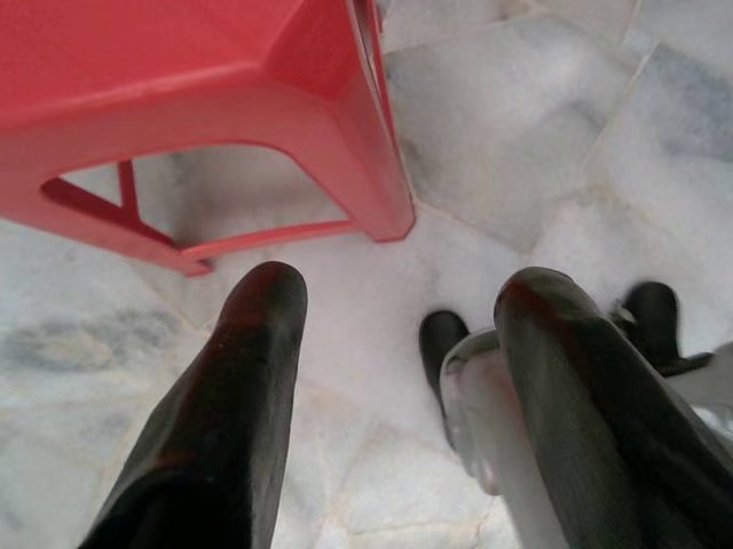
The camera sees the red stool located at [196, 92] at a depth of 20cm.
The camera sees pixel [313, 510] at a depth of 63cm.
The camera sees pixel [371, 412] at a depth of 63cm.
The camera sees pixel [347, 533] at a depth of 63cm.
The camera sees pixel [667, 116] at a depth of 61cm.
